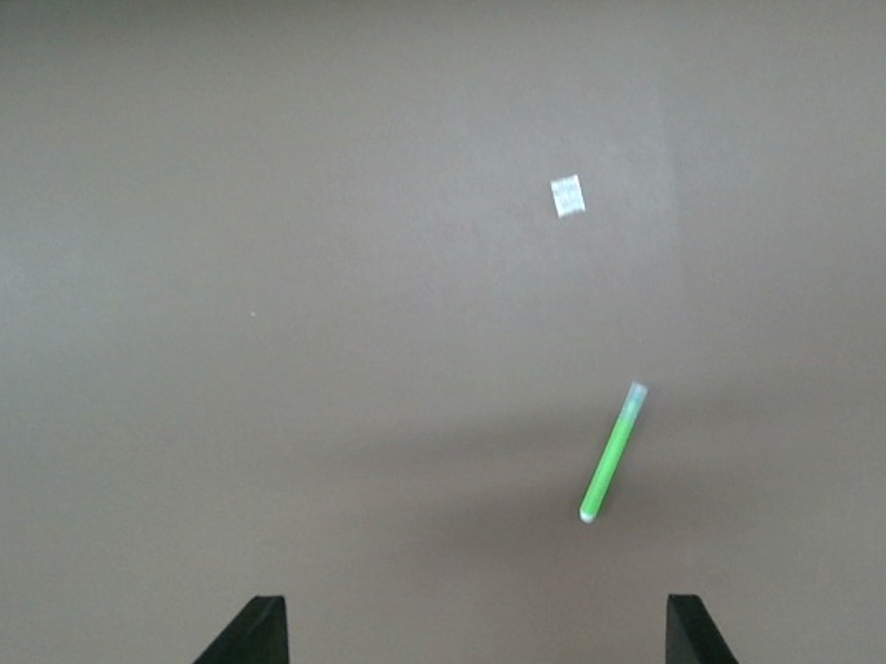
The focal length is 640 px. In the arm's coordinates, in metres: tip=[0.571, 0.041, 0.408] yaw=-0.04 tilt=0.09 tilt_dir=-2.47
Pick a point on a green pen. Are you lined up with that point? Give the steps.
Green pen: pixel (618, 441)
Spot straight below the gripper: (539, 366)
Offset right in the image ≈ 0.070 m
Offset up in the image ≈ -0.066 m
Image right, in the arm's axes = (cos(yaw), sin(yaw)) = (cos(-0.04), sin(-0.04)) = (0.999, -0.040)
Image up, in the arm's axes = (-sin(yaw), cos(yaw)) = (0.040, 0.999)
Move = offset right × image right + offset up × image up = 0.070 × (0.999, -0.040) + (-0.066) × (0.040, 0.999) = (0.067, -0.069) m
New position = tip + move = (0.571, 0.041) + (0.067, -0.069) = (0.638, -0.028) m
Length of the move = √(0.067² + (-0.069)²) = 0.096 m
Lined up (within 0.02 m)? 0.096 ≥ 0.02, so no
